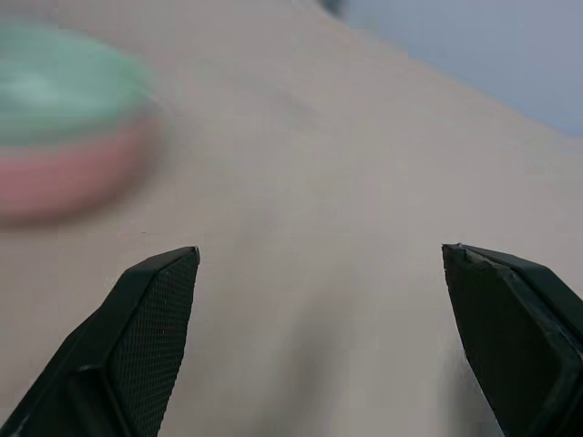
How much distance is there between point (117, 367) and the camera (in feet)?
0.192

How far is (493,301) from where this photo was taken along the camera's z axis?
2.93 inches

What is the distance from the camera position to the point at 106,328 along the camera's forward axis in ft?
0.202

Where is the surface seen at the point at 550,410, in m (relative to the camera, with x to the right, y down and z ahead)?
(0.044, 0.032, 0.059)

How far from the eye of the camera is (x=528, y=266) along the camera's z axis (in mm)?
74

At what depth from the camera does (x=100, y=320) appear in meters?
0.063

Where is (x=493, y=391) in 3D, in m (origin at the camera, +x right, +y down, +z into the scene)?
(0.043, 0.036, 0.074)

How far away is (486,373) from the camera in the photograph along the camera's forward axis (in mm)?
76

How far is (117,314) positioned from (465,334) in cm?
7.8

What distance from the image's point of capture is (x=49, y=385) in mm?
56

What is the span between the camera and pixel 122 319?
0.063 metres

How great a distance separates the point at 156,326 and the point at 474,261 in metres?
0.073

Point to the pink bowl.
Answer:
[65, 178]
